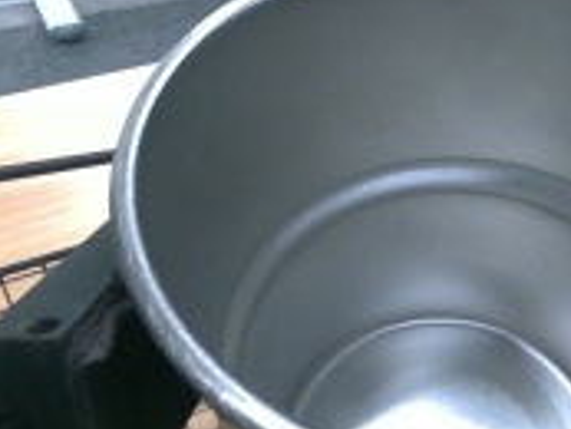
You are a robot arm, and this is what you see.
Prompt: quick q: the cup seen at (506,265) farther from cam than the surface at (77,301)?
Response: Yes.

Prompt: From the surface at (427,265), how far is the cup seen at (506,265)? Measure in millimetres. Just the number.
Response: 14

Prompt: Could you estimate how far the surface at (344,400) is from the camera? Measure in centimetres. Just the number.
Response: 12.1

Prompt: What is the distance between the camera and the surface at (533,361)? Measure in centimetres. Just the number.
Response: 12.1

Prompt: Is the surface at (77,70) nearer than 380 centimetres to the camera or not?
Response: Yes.

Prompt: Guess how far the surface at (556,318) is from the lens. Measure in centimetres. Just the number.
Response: 11.7

